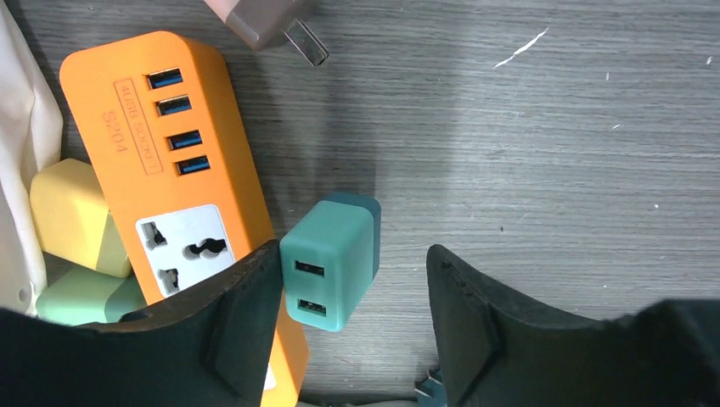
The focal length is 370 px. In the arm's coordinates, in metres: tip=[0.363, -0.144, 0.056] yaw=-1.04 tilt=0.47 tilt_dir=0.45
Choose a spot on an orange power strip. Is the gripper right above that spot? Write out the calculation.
Orange power strip: pixel (146, 84)
Where the gripper would land: (353, 249)
Gap right in the picture ≈ -0.071 m
Gap up in the picture ≈ 0.065 m
Picture right, in the arm's axes = (cos(yaw), sin(yaw)) = (cos(-1.04), sin(-1.04)) = (0.506, -0.862)
Picture up, in the arm's axes = (-sin(yaw), cos(yaw)) = (0.862, 0.506)
Move = gap right × picture right + gap up × picture up = -0.071 × (0.506, -0.862) + 0.065 × (0.862, 0.506) = (0.020, 0.094) m
New position = tip + move = (0.363, -0.144) + (0.020, 0.094) = (0.383, -0.050) m
Distance to move = √(0.020² + 0.094²) = 0.096 m
Lined up (within 0.02 m)? 0.096 ≥ 0.02, so no
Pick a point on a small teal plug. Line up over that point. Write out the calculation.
Small teal plug: pixel (331, 243)
Where the gripper would land: (353, 249)
Gap right in the picture ≈ -0.008 m
Gap up in the picture ≈ 0.013 m
Picture right, in the arm's axes = (cos(yaw), sin(yaw)) = (cos(-1.04), sin(-1.04)) = (0.506, -0.862)
Picture up, in the arm's axes = (-sin(yaw), cos(yaw)) = (0.862, 0.506)
Move = gap right × picture right + gap up × picture up = -0.008 × (0.506, -0.862) + 0.013 × (0.862, 0.506) = (0.007, 0.013) m
New position = tip + move = (0.363, -0.144) + (0.007, 0.013) = (0.370, -0.131) m
Distance to move = √(0.007² + 0.013²) = 0.015 m
Lined up before the move (within 0.02 m)? 0.015 < 0.02, so yes
